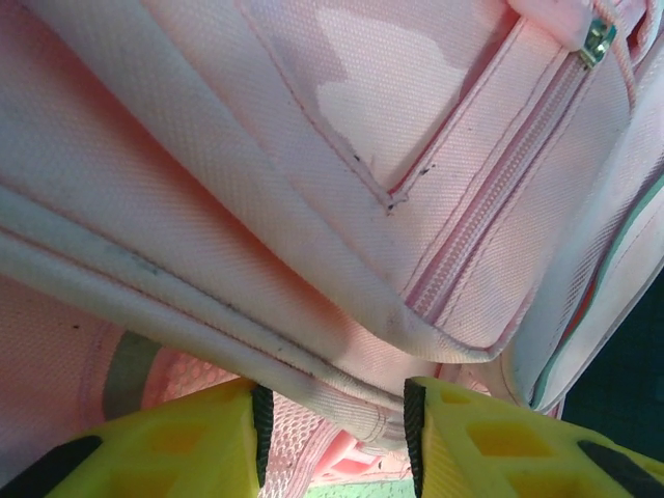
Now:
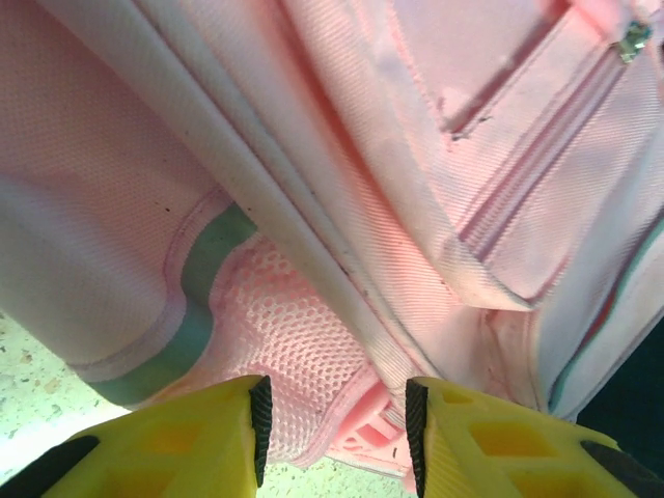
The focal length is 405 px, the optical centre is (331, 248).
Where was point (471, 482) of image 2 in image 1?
on the gripper
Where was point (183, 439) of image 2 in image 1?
on the gripper
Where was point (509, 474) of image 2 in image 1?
on the gripper
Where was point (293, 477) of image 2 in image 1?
hidden
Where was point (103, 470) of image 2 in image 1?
on the gripper
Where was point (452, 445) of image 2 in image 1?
on the gripper
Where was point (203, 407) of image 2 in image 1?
on the gripper
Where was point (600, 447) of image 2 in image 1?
on the gripper
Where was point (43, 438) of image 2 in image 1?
out of view
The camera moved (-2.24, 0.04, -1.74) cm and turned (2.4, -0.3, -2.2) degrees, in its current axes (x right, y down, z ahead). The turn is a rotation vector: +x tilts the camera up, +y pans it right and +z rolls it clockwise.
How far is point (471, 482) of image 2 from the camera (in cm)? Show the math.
Same point in image 1: it moves with the camera, so can't triangulate
Depth ≈ 5.3 cm
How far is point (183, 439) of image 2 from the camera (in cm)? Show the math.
Same point in image 1: it moves with the camera, so can't triangulate
Depth ≈ 7.0 cm
